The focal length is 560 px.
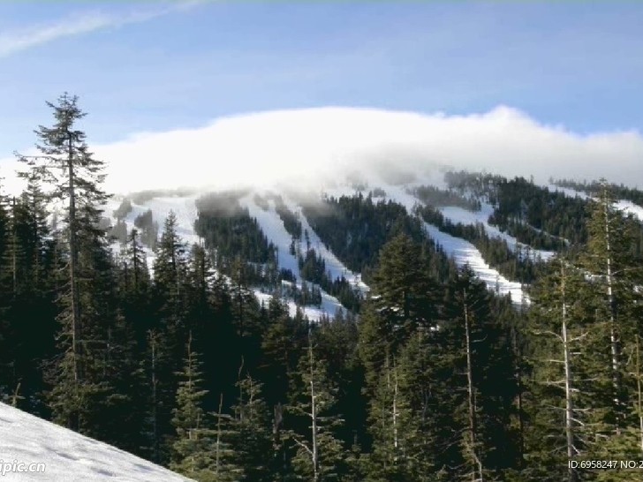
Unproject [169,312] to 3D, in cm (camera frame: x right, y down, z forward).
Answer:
(-1277, 604, 4708)

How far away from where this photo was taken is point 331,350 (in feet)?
166

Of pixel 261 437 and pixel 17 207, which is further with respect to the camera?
pixel 17 207

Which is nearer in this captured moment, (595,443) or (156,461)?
(595,443)

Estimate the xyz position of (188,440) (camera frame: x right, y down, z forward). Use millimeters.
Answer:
(-5640, 8485, 23833)

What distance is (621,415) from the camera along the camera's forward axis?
18831 millimetres

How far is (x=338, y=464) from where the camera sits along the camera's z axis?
34243mm

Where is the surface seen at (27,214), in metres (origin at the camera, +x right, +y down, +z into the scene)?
(-25.98, -2.37, 49.45)

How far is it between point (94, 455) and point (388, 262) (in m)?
35.2

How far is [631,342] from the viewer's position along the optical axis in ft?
70.9

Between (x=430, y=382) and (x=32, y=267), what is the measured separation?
109 ft

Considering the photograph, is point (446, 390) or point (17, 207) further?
point (17, 207)

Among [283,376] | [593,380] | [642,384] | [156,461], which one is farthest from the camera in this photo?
[283,376]

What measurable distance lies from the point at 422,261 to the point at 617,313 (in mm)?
19384

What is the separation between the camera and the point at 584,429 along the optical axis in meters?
19.1

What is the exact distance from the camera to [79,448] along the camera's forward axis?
5940 millimetres

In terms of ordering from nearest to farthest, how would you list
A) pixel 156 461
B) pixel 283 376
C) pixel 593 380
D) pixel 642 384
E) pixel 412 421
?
pixel 642 384, pixel 593 380, pixel 412 421, pixel 156 461, pixel 283 376

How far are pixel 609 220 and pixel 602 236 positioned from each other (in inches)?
26.3

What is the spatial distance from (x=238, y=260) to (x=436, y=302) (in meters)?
23.0

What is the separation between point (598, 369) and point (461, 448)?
14.0 metres

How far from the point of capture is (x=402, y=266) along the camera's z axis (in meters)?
39.8

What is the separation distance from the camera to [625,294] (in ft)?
72.4

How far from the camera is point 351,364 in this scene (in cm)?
4774
